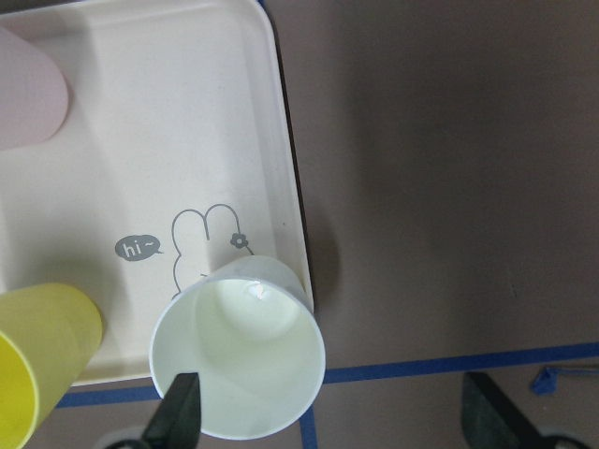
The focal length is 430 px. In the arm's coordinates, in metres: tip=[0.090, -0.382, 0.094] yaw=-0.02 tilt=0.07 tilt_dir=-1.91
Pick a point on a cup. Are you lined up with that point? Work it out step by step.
Cup: at (241, 329)
Spot straight below the gripper: (326, 293)
Gap right in the picture: about -0.051 m
Gap up in the picture: about -0.021 m
Picture right, in the arm's axes = (cos(yaw), sin(yaw)) = (cos(-0.02), sin(-0.02)) = (1.000, -0.020)
Picture up, in the arm's axes = (-sin(yaw), cos(yaw)) = (0.020, 1.000)
Move = gap right * picture right + gap up * picture up = -0.051 * (1.000, -0.020) + (-0.021) * (0.020, 1.000) = (-0.051, -0.020) m
Target = tip + move = (0.090, -0.382) + (-0.051, -0.020) = (0.039, -0.402) m
Length of the move = sqrt((-0.051)^2 + (-0.020)^2) = 0.055 m
Lined up (within 0.02 m)? 0.055 >= 0.02, so no
